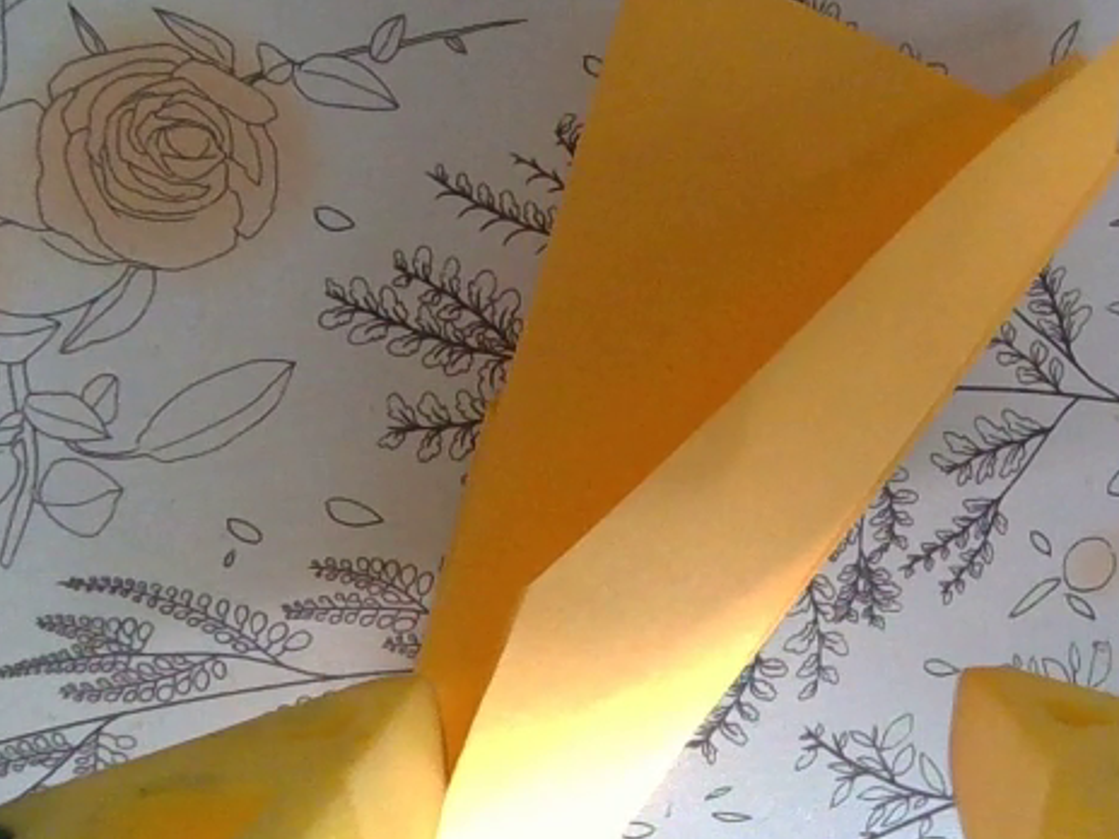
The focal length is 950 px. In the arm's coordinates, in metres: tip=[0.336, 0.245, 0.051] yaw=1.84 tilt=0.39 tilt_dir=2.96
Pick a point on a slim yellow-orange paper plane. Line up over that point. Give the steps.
Slim yellow-orange paper plane: at (804, 225)
Where the gripper would land: (665, 635)
Error right in the picture ≈ 0.020 m
Error up in the picture ≈ 0.050 m
Picture right, in the arm's axes = (cos(yaw), sin(yaw)) = (cos(1.84), sin(1.84)) = (-0.266, 0.964)
Picture up, in the arm's axes = (-sin(yaw), cos(yaw)) = (-0.964, -0.266)
Move = error right · picture right + error up · picture up = 0.020 · (-0.266, 0.964) + 0.050 · (-0.964, -0.266) = (-0.054, 0.006) m
Goal = tip + move = (0.336, 0.245) + (-0.054, 0.006) = (0.282, 0.251) m
Distance to move = √((-0.054)² + 0.006²) = 0.054 m
Lined up before the move (within 0.02 m)? 0.054 ≥ 0.02, so no
